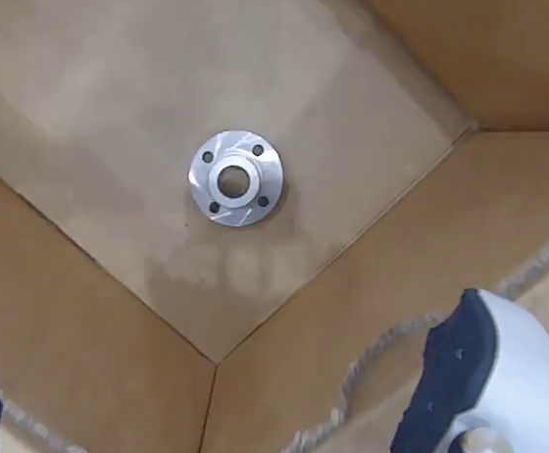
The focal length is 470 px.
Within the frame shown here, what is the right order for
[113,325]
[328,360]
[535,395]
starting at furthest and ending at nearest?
[113,325] > [328,360] > [535,395]

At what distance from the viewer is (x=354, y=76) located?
0.28 m

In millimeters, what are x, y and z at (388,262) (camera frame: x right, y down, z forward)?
(55, 18, 237)

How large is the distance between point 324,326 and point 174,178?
0.13 metres

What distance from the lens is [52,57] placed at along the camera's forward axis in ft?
0.92

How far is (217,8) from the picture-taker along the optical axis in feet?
0.91

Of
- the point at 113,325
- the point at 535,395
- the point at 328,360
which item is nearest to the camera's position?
the point at 535,395

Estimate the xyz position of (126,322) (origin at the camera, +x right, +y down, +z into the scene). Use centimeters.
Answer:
(-9.2, 5.8, 27.4)

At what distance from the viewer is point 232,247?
30.3cm

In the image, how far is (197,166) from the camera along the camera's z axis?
28.5 cm

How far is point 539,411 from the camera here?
0.08 metres

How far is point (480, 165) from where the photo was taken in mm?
243

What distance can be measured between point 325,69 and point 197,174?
0.309 ft

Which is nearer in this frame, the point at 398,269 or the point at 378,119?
the point at 398,269

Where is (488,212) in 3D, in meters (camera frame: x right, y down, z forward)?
(0.085, -0.005, 0.199)

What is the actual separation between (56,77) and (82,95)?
0.02 m

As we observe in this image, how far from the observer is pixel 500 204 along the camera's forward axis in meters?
0.20

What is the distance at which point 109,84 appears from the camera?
0.28 metres

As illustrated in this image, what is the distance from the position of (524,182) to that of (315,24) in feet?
0.48

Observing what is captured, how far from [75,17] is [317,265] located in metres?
0.20

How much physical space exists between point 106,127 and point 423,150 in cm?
19.0

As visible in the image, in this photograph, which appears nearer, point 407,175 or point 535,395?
point 535,395

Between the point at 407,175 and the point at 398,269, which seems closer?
the point at 398,269
